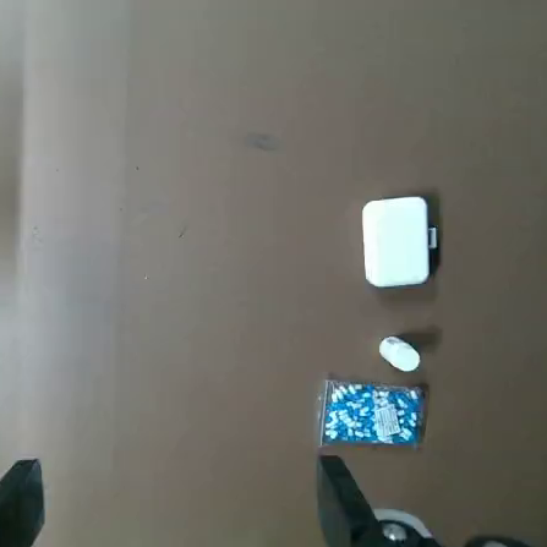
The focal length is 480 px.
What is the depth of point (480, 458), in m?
0.663
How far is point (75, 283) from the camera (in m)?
0.628
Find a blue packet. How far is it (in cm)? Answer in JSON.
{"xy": [361, 413], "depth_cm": 64.5}
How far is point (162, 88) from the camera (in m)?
0.590
